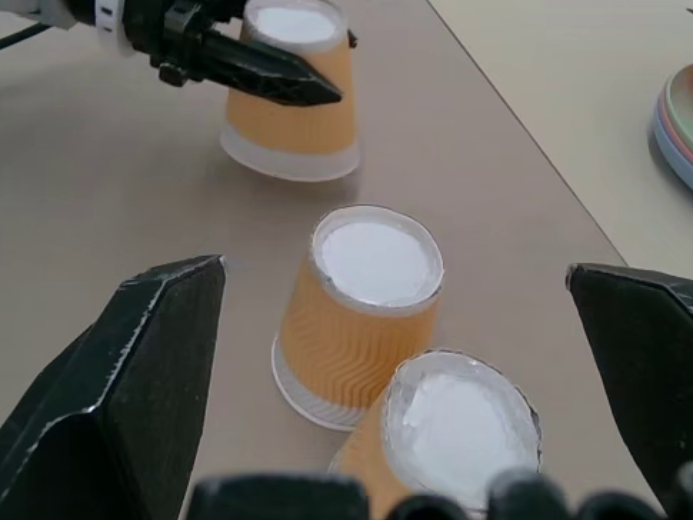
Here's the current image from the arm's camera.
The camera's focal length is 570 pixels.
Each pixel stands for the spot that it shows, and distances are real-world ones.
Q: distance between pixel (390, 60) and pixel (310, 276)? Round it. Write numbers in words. thirty-two centimetres
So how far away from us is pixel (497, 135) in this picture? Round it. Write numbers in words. forty-three centimetres
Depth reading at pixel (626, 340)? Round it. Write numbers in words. eight centimetres
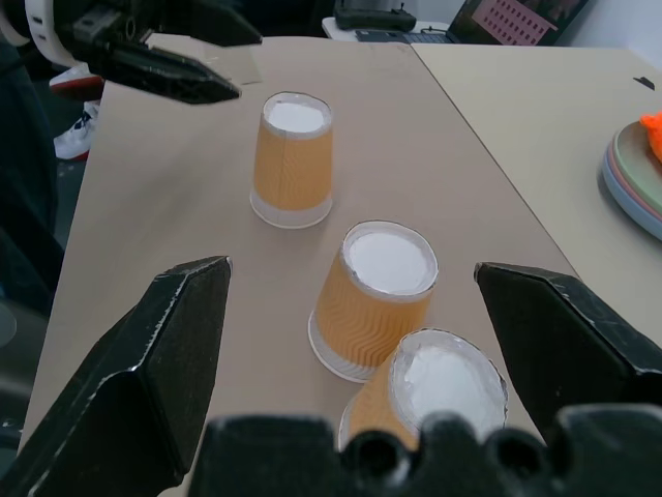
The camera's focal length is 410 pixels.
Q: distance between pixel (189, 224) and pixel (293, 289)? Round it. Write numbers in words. ten centimetres
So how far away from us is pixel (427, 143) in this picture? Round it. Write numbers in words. forty-five centimetres
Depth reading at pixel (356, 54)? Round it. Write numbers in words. fifty-eight centimetres
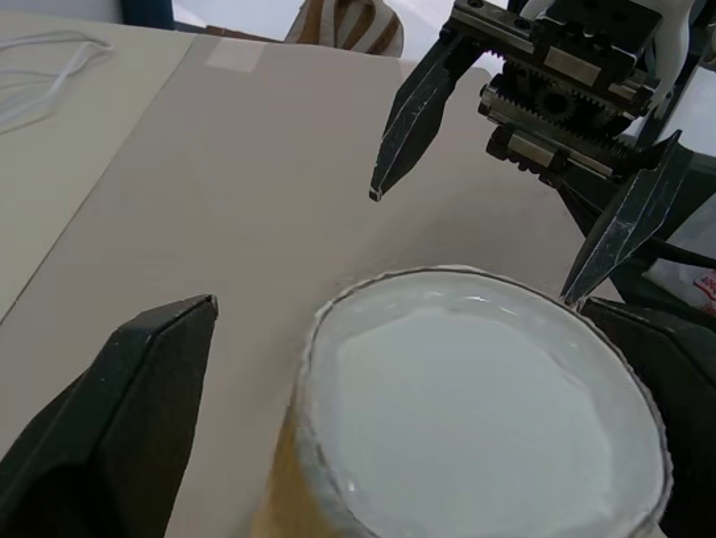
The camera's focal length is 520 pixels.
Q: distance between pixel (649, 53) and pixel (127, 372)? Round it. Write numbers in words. nineteen centimetres
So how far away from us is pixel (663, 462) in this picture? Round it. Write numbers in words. six centimetres
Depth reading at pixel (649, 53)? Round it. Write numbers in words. eighteen centimetres
